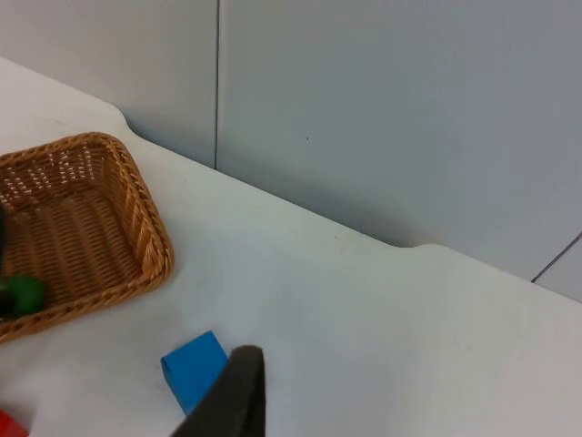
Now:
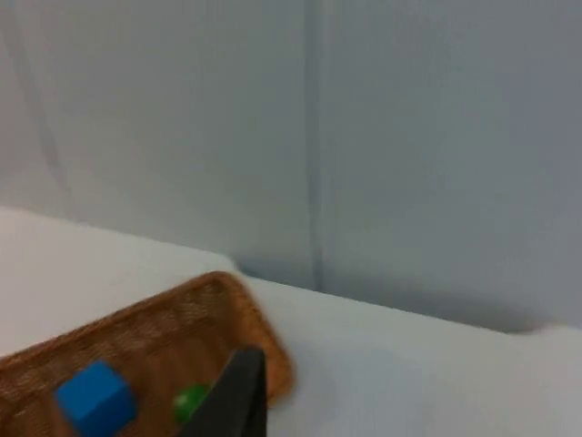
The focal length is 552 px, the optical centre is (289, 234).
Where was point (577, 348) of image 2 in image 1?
[449, 269]
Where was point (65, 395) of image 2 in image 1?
out of view
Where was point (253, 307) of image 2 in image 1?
[137, 182]
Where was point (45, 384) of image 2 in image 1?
out of view
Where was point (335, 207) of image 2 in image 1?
[245, 85]
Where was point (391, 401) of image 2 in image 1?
[265, 296]
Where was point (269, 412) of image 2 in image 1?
[141, 291]
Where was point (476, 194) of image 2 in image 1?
[394, 110]
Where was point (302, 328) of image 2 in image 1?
[191, 206]
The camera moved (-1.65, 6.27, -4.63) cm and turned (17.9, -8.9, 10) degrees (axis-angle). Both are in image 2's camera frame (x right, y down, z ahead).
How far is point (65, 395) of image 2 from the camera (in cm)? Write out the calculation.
Match in image 1: out of view, so can't triangulate
Depth by eye ~ 52.8 cm
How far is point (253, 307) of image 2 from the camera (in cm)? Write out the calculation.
Match in image 1: (137, 182)
Lens distortion: small
Without the rotation = (137, 182) rotated by (-17.9, 8.9, -10) degrees = (232, 375)
Shift in y = 375 - 307 = 68 px
Pixels from centre = 375 - 234 = 141 px
Depth = (focal length * move down - pixels from centre * move ahead) / shift = (552 * 6.27 - 141 * (-4.63)) / 68 = (3461.04 - (-652.83)) / 68 = 4113.87 / 68 = 60.5 cm
